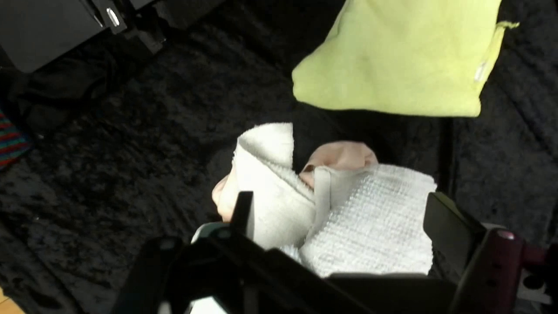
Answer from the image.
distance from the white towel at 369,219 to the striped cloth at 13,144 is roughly 142.4 cm
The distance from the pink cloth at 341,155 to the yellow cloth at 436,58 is 12.3 cm.
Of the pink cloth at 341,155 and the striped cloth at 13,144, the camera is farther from the striped cloth.
